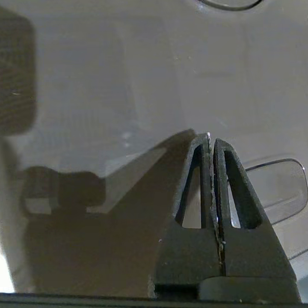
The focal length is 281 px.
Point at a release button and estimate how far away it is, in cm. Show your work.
Location: (280, 188)
Edges: (272, 160), (293, 216)
Span in the image = √((293 − 272)² + (216 − 160)²) = 60 px
Actual span ≈ 3.7 cm
Distance from the camera = focal length × actual span ÷ span in the image = 281 × 3.7 ÷ 60 = 17.3 cm
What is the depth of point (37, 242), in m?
0.120
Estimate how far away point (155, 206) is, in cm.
14.2
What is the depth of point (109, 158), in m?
0.135
